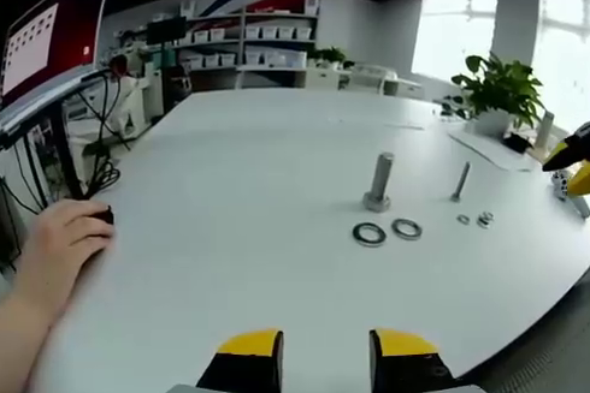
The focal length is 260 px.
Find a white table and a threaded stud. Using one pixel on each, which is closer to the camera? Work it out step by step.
White table: at (235, 167), depth ≈ 35.8 cm
Threaded stud: at (379, 182), depth ≈ 28.2 cm
Comparison: 28.2 < 35.8
Closer to the camera: threaded stud
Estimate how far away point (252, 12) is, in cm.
344.7
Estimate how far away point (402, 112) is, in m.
0.847
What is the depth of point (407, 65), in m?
3.557
